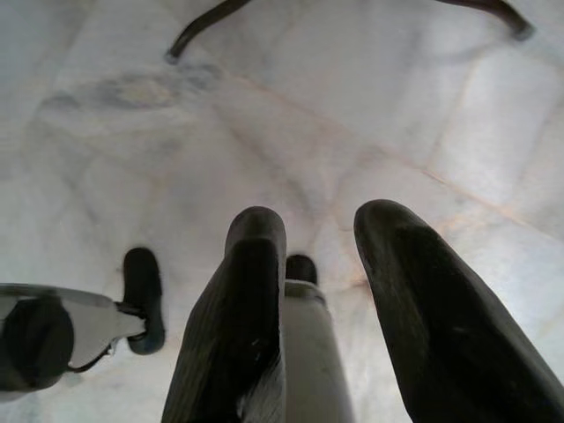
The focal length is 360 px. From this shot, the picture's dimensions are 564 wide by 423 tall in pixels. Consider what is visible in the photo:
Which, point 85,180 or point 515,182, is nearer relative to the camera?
point 515,182

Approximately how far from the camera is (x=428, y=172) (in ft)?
2.02

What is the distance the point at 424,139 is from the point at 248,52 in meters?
0.35

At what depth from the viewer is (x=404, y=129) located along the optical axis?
0.62 metres

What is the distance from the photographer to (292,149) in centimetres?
64.5

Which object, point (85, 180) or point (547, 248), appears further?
point (85, 180)

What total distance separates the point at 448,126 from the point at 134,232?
59.7 centimetres

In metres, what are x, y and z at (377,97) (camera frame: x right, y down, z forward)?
(0.168, -0.193, 0.630)

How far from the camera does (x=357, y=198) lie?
628 millimetres

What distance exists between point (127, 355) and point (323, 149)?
1.736 feet

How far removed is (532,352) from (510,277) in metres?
0.63

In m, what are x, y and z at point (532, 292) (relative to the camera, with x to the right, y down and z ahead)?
(0.416, 0.142, 0.592)

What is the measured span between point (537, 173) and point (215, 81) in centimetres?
58.3

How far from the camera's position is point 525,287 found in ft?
1.95

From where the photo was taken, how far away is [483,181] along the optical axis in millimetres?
606

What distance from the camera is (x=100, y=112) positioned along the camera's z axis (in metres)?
0.70

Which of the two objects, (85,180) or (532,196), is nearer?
(532,196)

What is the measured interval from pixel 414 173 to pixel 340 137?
14.2cm

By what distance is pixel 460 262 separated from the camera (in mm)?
69

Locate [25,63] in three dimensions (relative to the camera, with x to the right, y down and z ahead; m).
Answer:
(-0.558, -0.311, 0.776)

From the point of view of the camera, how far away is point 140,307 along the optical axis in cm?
62.1
